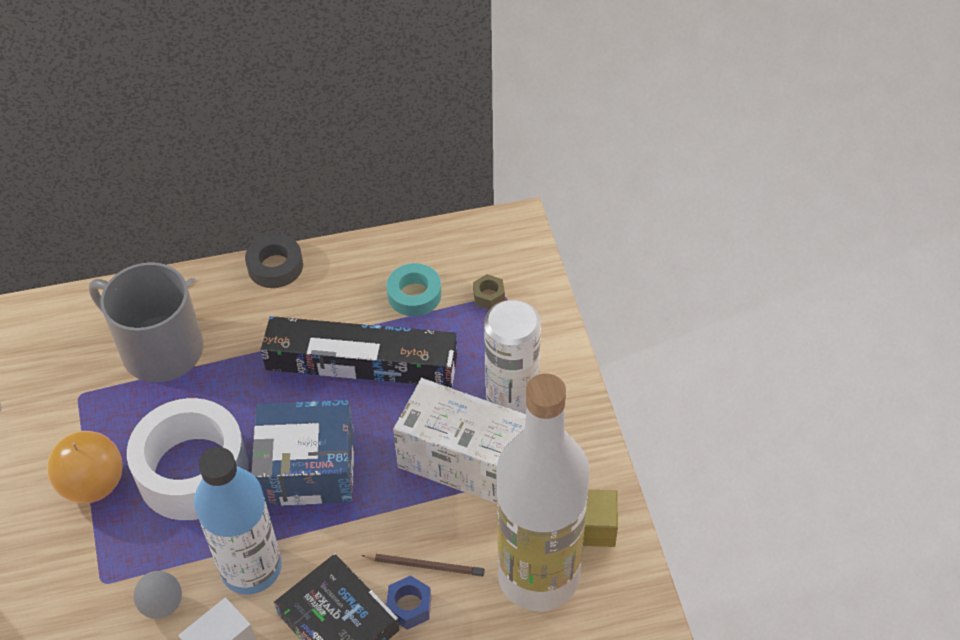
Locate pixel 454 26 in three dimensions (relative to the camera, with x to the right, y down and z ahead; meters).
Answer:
(-0.032, -0.366, 1.678)

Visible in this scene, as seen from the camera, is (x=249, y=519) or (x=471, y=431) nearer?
(x=249, y=519)

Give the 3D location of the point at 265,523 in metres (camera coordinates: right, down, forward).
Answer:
(-0.187, 0.178, 1.174)

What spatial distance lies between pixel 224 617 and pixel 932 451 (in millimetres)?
1503

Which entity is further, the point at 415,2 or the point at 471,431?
the point at 415,2

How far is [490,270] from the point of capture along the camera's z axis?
1467 millimetres

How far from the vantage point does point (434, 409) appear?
1.27 metres

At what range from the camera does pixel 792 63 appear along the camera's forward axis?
2901mm

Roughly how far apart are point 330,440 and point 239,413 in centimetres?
13.5

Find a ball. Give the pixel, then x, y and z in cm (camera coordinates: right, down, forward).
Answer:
(157, 594), at (-28.7, 24.4, 119.5)

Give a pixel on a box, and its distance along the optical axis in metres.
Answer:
(359,351), 1.356 metres

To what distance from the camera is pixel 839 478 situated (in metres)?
2.27

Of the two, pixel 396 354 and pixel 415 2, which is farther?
pixel 415 2

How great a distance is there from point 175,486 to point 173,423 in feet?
0.27

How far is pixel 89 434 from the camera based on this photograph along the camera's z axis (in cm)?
127.7

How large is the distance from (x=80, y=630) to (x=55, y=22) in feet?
2.33

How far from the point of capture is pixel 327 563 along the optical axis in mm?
1224

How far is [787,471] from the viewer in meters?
2.29

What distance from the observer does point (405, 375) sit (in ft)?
4.48
